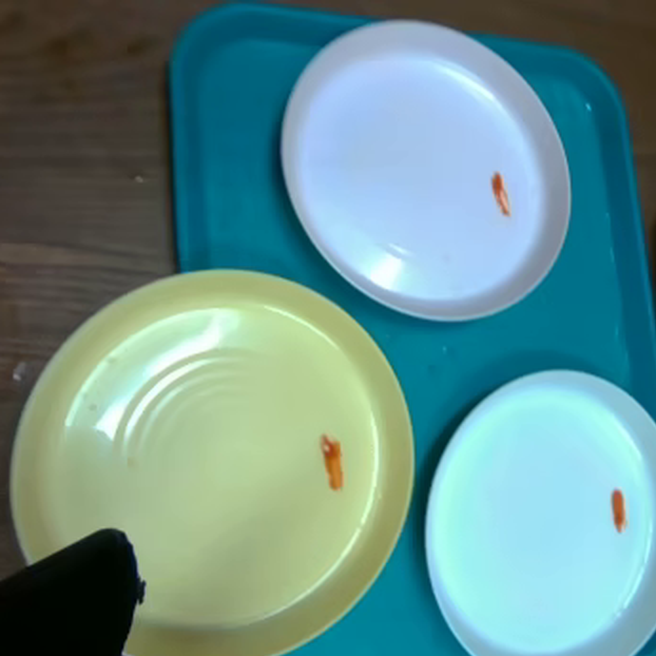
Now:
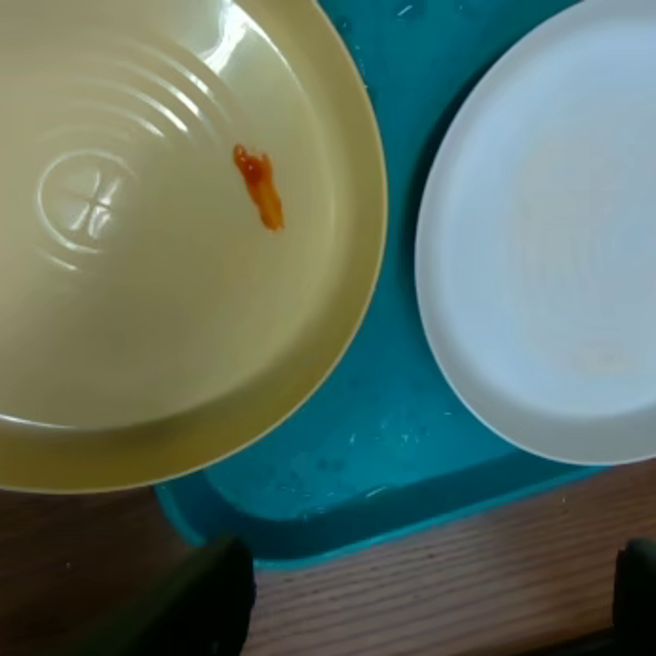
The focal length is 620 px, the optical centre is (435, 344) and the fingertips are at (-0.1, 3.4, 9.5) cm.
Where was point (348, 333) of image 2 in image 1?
[378, 565]
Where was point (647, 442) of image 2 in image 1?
out of view
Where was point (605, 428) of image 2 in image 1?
out of view
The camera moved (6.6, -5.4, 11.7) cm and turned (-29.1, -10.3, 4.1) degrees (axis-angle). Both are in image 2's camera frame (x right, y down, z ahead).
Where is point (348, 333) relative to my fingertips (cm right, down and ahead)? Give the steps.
In image 1: (378, 565)
Lens distortion: small
Corrected for the turn = (378, 565) rotated by (29.1, 10.3, -4.1) degrees = (496, 239)
Parallax in x = 496 - 348 = 148 px
Pixels from centre = 496 - 435 = 61 px
Depth = (focal length · move right - pixels from centre · move ahead) / parallax = (620 · 6.6 - 61 · 11.7) / 148 = (4092 - 713.7) / 148 = 3378.3 / 148 = 22.8 cm
Right of the camera = (x - centre x) · depth / focal length = (348 - 435) · 22.8 / 620 = -3.2 cm
Down from the camera = (y - centre y) · depth / focal length = (333 - 344) · 22.8 / 620 = -0.4 cm
Offset = (right, down, depth) - fingertips = (-3.2, -0.4, 22.8) - (-0.1, 3.4, 9.5) = (-3.1, -3.8, 13.3) cm
Is that point where the fingertips would close? no
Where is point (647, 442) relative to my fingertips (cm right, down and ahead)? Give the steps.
In image 1: out of view, so can't triangulate
Depth ≈ 27.6 cm
Right of the camera = (x - centre x) · depth / focal length = (647 - 435) · 27.6 / 620 = 9.4 cm
Down from the camera = (y - centre y) · depth / focal length = (442 - 344) · 27.6 / 620 = 4.4 cm
Offset = (right, down, depth) - fingertips = (9.4, 4.4, 27.6) - (-0.1, 3.4, 9.5) = (9.5, 1.0, 18.1) cm
Is that point where the fingertips would close? no
